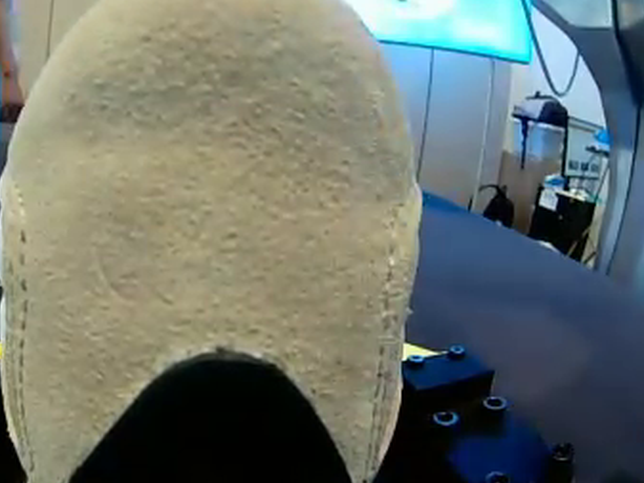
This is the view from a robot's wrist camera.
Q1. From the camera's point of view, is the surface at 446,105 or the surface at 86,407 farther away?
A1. The surface at 446,105.

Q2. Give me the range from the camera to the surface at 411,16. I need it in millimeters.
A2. ~1701 mm.

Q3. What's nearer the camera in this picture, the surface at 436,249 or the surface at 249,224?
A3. The surface at 249,224.

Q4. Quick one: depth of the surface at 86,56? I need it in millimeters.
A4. ~41 mm.

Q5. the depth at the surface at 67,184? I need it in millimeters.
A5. ~43 mm.

